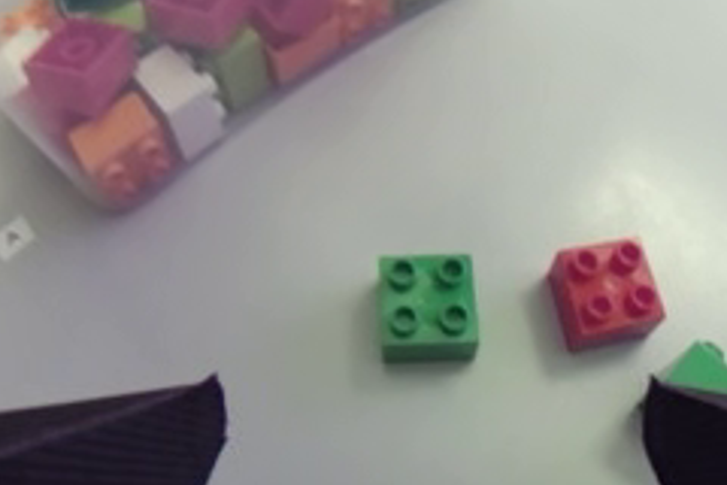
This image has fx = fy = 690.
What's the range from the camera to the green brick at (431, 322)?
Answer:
21.9 cm
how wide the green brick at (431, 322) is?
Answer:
3.0 cm
